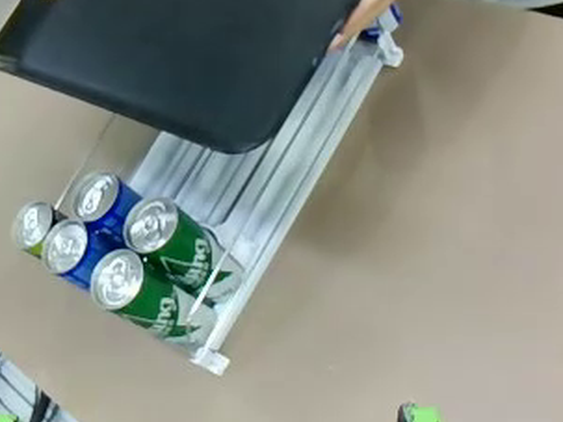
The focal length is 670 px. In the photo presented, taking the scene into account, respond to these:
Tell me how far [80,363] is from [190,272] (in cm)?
21.3

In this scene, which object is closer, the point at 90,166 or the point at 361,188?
the point at 361,188

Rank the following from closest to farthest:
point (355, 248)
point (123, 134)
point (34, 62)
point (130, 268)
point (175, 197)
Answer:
point (130, 268), point (355, 248), point (34, 62), point (175, 197), point (123, 134)

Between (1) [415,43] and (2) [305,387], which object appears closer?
(2) [305,387]

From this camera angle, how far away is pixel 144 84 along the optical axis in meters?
0.579

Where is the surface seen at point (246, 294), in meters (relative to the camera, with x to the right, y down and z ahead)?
(-0.034, 0.080, 0.649)

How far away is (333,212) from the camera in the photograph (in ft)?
2.141

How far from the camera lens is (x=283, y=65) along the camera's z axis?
509 mm

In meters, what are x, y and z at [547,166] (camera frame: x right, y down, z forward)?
(0.242, -0.040, 0.586)

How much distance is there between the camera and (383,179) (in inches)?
25.47

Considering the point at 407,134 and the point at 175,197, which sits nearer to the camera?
the point at 407,134

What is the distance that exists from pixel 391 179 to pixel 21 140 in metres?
0.538

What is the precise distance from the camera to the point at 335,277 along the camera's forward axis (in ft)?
2.044

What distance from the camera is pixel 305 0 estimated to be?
53.1 centimetres

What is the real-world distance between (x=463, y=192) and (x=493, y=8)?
8.58 inches

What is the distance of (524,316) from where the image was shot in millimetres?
540

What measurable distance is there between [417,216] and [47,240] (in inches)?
13.29

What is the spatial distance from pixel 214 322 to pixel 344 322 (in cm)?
12.4

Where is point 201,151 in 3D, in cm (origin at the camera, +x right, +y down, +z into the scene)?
(-8.8, -6.6, 74.7)

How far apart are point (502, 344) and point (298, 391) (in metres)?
0.183

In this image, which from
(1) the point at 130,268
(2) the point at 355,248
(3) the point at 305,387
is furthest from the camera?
(2) the point at 355,248

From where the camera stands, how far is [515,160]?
0.600m

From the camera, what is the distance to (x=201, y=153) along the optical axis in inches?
29.34
